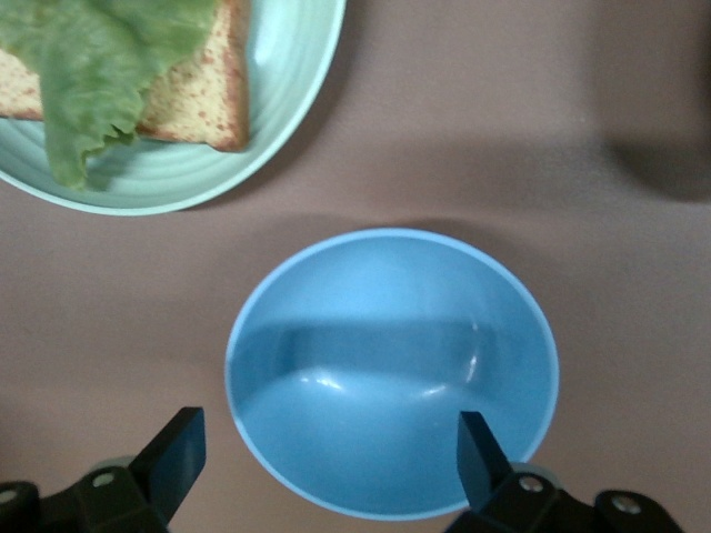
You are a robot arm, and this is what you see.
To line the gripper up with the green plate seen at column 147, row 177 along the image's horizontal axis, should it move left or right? Left
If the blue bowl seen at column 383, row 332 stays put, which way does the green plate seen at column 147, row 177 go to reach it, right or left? Right
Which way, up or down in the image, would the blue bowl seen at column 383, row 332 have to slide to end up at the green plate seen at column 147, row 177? Up
